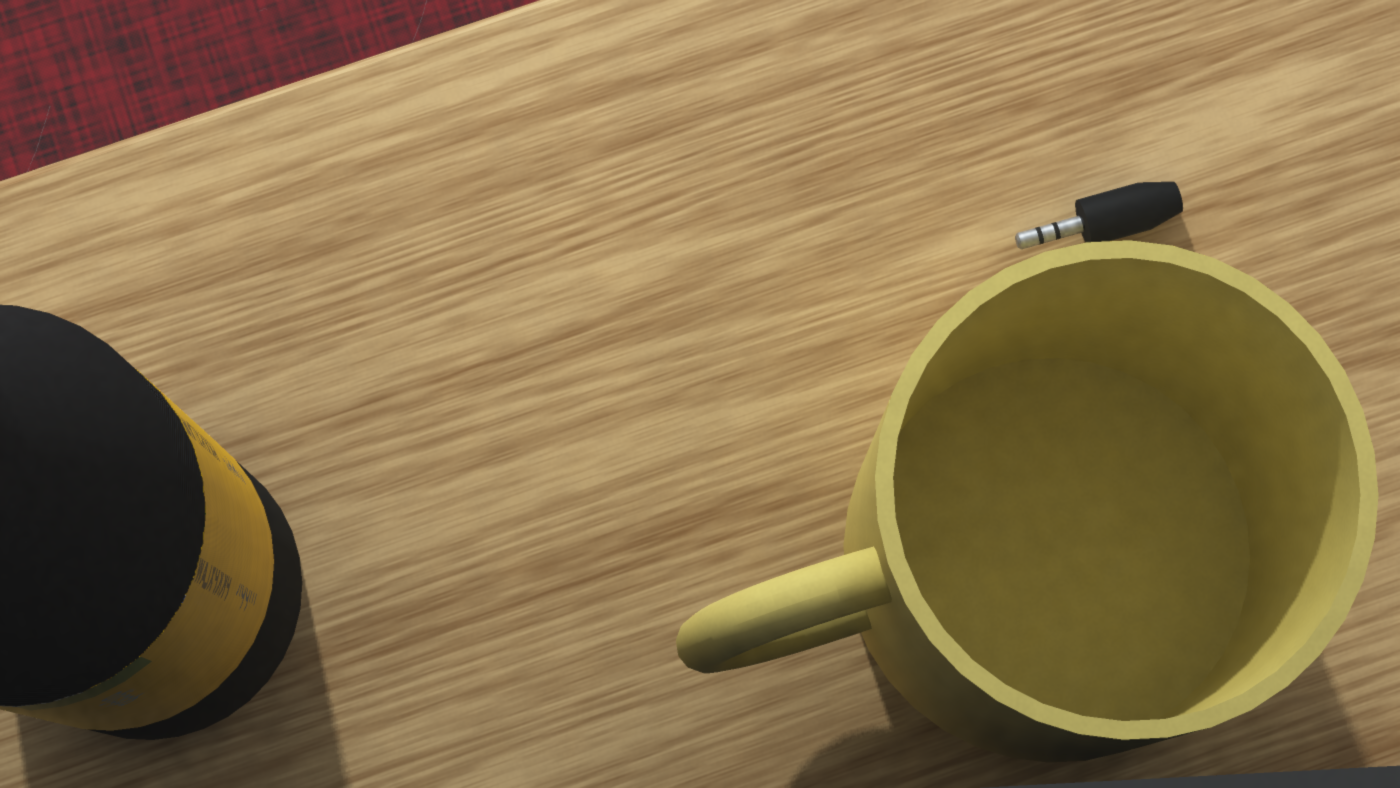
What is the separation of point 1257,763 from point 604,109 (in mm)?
186

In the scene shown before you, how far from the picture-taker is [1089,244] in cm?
47.8

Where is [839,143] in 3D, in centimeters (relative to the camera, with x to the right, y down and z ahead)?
(2.9, -5.1, 58.2)

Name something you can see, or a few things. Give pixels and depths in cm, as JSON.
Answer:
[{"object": "mug", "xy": [1090, 511], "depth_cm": 56.6}]

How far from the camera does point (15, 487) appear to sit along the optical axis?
0.388 meters

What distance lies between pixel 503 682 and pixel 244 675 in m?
0.054

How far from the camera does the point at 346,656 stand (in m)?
0.564

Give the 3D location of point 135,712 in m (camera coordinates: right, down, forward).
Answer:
(-0.099, 0.056, 0.497)

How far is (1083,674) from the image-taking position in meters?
0.560

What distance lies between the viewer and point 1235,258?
57.8cm

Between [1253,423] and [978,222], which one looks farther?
[978,222]

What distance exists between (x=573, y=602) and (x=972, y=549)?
80mm

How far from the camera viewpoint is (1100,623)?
1.843 ft

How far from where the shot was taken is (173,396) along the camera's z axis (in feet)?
1.879

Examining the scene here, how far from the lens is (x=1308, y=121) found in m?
0.583

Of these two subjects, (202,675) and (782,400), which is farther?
(782,400)

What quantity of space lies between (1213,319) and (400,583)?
17.1 centimetres

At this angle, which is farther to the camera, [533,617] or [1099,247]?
[533,617]
